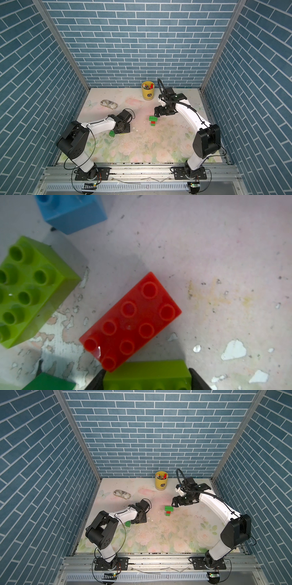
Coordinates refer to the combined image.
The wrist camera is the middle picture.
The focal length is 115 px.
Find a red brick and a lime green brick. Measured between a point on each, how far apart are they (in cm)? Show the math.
Red brick: pixel (130, 322), depth: about 7.1 cm
Lime green brick: pixel (146, 383), depth: about 7.7 cm
Difference across the image: about 4.0 cm
Depth difference = 7.7 - 7.1 = 0.6 cm
Total distance = sqrt(difference across the image^2 + depth difference^2) = sqrt(4.0^2 + 0.6^2) = 4.0 cm
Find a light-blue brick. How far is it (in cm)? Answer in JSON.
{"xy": [71, 210], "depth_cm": 6.2}
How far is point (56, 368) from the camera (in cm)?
9.9
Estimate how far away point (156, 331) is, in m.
0.071
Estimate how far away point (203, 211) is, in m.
0.078
